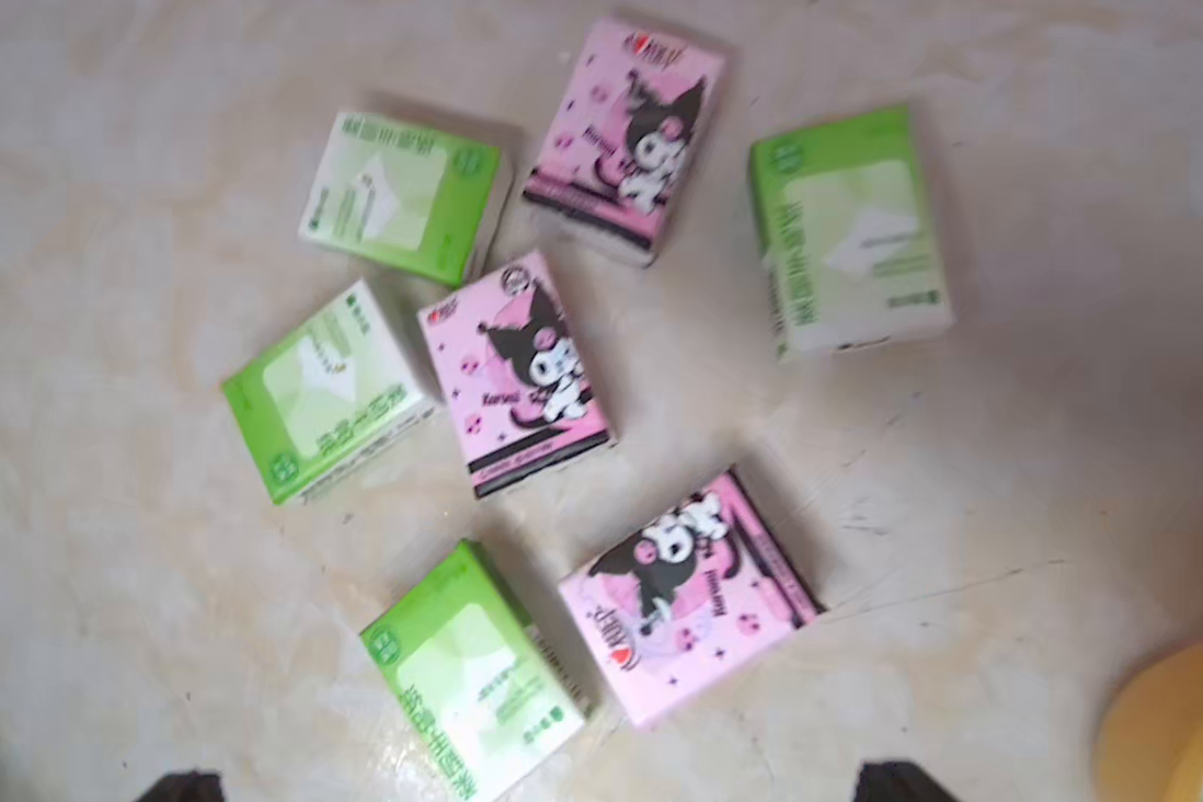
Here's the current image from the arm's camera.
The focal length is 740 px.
The corner pink packet at pixel (526, 411) is roughly 5cm across.
The green packet at pixel (482, 689) is roughly 5cm across.
The distance from the camera to the corner pink packet at pixel (526, 411) comes out to 27cm.
In the real scene, the box at pixel (847, 238) and the green packet at pixel (482, 689) are separated by 19cm, point to point.
